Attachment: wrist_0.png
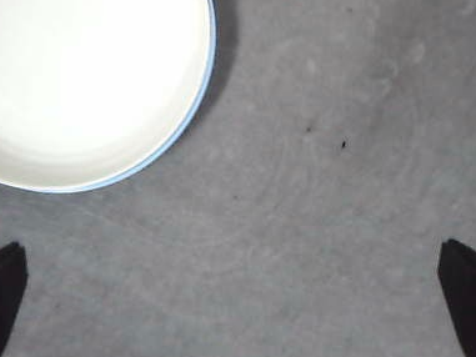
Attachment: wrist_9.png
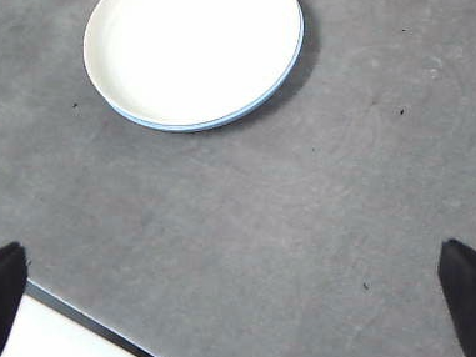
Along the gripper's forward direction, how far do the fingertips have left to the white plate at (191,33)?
17 in.
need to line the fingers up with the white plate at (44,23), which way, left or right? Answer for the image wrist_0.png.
Left.
